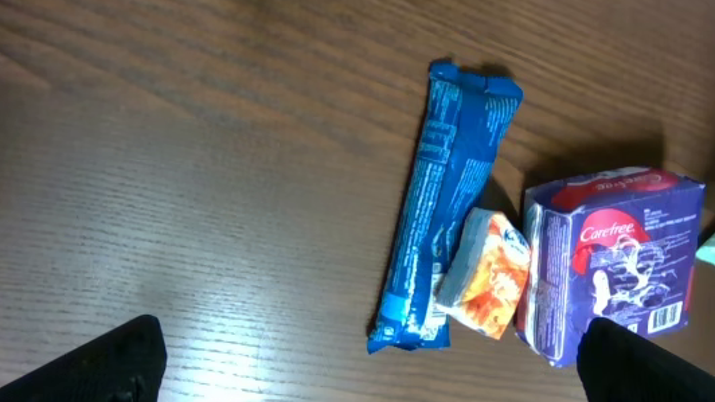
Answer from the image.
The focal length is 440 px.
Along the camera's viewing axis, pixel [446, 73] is 27.2 cm out.
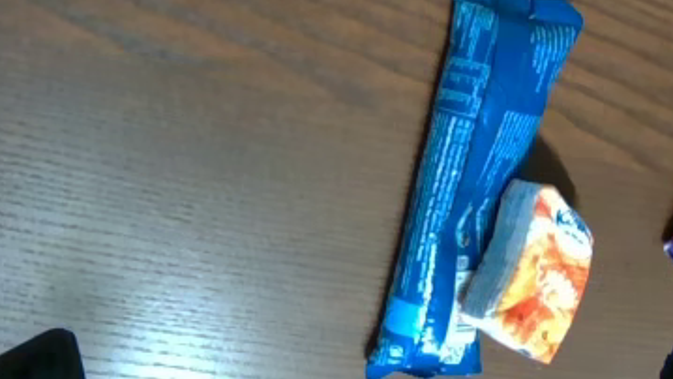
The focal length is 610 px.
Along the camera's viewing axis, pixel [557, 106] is 30.4 cm out.
